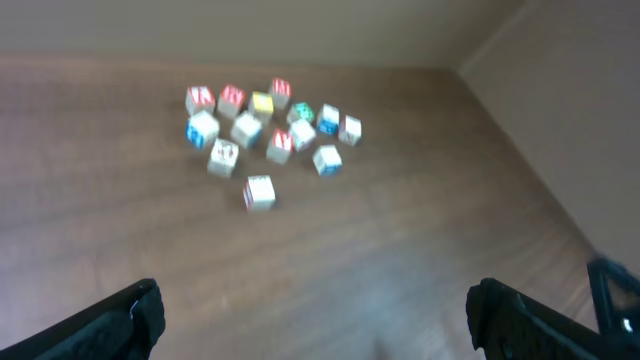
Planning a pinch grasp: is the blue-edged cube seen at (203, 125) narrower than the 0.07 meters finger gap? yes
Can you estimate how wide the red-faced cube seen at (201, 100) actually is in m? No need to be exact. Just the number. 0.04
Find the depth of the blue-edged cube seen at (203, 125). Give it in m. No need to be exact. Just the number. 0.42
